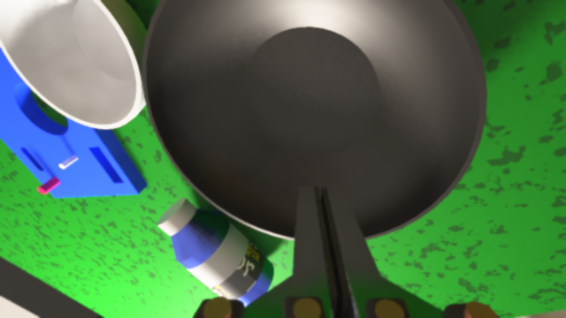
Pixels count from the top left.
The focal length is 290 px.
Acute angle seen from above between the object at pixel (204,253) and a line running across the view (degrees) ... 51
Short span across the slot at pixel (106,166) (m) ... 0.012
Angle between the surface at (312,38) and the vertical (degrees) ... 90
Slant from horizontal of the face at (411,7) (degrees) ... 49
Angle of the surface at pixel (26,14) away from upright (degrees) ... 23
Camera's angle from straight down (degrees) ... 39
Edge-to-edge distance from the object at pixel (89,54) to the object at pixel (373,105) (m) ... 0.006
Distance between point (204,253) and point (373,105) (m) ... 0.165
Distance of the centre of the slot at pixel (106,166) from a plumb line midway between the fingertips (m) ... 0.204
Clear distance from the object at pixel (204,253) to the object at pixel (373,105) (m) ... 0.047
